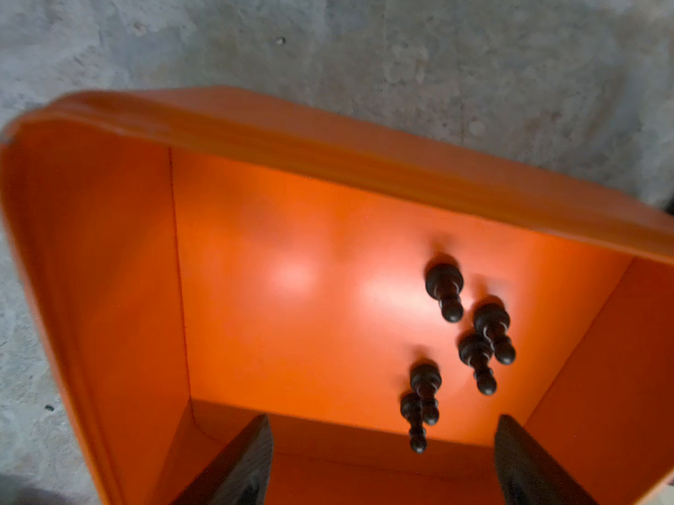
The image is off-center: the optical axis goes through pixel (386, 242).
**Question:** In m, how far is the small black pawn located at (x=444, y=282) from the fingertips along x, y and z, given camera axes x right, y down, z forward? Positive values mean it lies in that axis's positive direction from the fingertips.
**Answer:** 0.025, -0.040, 0.026

